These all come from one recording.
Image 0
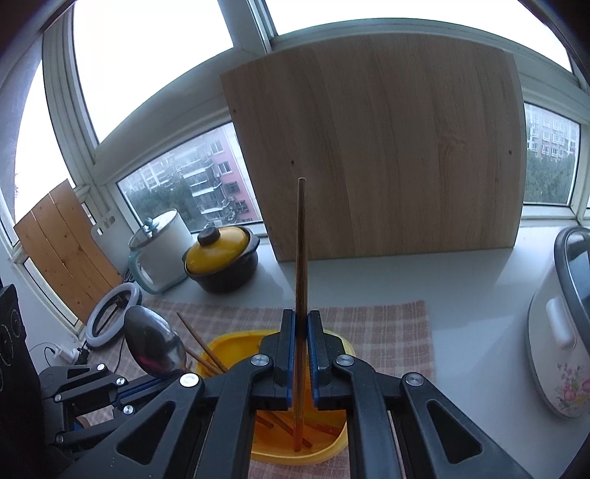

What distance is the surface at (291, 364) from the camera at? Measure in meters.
0.078 m.
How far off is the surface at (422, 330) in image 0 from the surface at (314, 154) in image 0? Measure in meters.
0.330 m.
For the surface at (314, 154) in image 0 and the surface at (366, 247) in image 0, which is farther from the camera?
The surface at (366, 247) in image 0.
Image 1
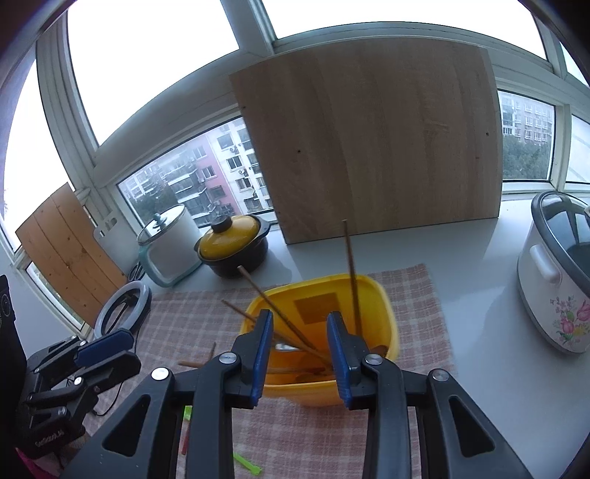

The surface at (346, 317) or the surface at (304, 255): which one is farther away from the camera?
The surface at (304, 255).
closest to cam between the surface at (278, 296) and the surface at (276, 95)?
The surface at (278, 296).
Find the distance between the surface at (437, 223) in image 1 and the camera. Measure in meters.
0.445 m.
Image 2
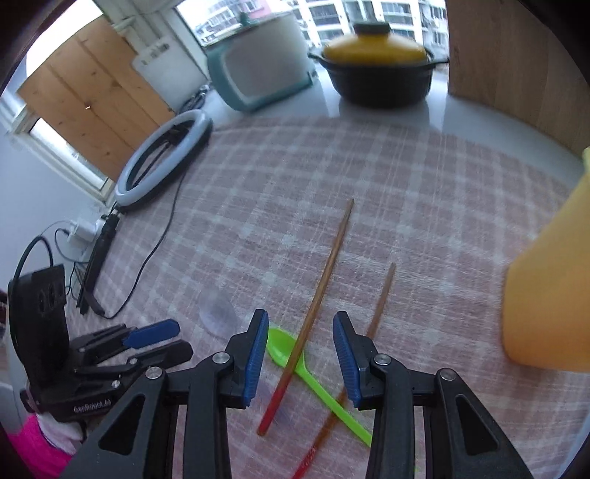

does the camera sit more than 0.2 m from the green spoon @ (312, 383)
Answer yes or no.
No.
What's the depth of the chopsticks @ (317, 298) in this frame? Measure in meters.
0.178 m.
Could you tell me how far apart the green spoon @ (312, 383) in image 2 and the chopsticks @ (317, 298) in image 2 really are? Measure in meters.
0.067 m.
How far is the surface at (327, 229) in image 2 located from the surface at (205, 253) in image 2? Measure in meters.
0.135 m.
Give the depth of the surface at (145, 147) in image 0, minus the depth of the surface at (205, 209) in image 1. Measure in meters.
-0.237 m.
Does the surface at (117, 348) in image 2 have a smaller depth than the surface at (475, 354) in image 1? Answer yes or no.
Yes.
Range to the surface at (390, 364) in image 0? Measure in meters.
0.267 m.
